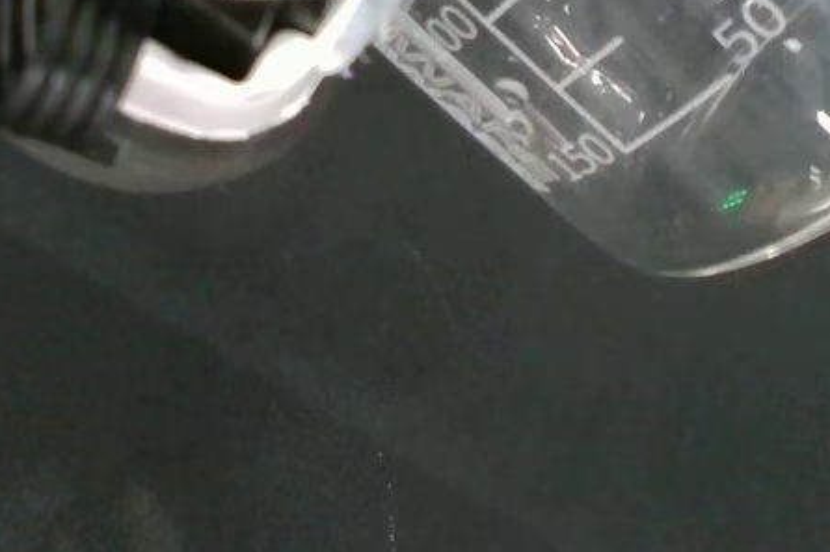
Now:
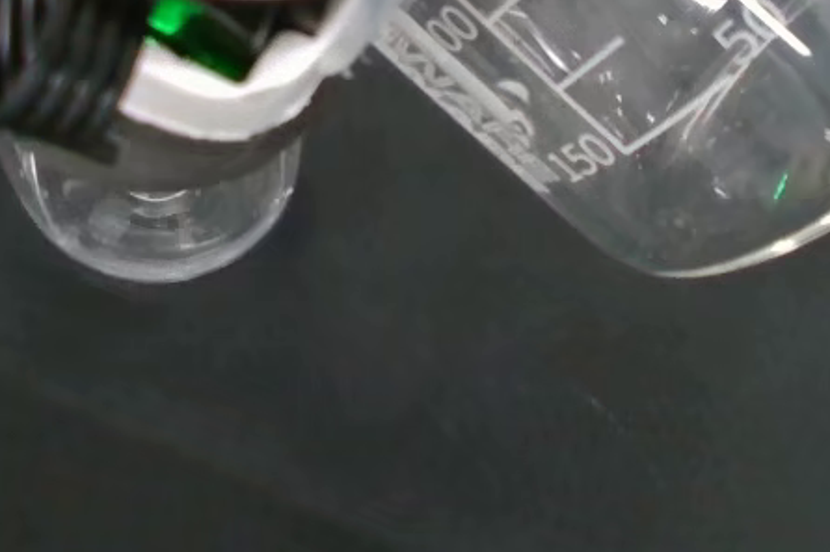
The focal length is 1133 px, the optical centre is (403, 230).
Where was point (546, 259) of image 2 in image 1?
[400, 117]
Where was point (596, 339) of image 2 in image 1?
[428, 199]
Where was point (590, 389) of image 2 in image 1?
[416, 243]
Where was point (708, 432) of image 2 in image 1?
[501, 295]
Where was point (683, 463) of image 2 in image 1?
[477, 319]
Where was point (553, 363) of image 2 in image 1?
[389, 215]
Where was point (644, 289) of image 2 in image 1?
[476, 161]
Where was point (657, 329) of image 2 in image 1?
[479, 200]
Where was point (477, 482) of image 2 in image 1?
[306, 311]
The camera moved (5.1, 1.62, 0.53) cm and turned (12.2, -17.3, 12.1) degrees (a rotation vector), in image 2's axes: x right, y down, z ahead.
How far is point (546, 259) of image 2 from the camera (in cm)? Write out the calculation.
In image 1: (400, 117)
Lens distortion: small
Corrected for the turn = (400, 117) rotated by (-12.2, 17.3, -12.1) degrees = (753, 325)
Shift in x = 753 - 546 = 207 px
Pixels from centre = 753 - 403 = 350 px
Depth = (focal length × move right - pixels from centre × move ahead) / shift = (1133 × 5.1 - 350 × 0.53) / 207 = (5778.3 - 185.5) / 207 = 5592.8 / 207 = 27.0 cm
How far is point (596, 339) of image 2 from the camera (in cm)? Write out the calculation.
In image 1: (428, 199)
Lens distortion: small
Corrected for the turn = (428, 199) rotated by (-12.2, 17.3, -12.1) degrees = (805, 405)
Shift in x = 805 - 596 = 209 px
Pixels from centre = 805 - 403 = 402 px
Depth = (focal length × move right - pixels from centre × move ahead) / shift = (1133 × 5.1 - 402 × 0.53) / 209 = (5778.3 - 213.06) / 209 = 5565.24 / 209 = 26.6 cm
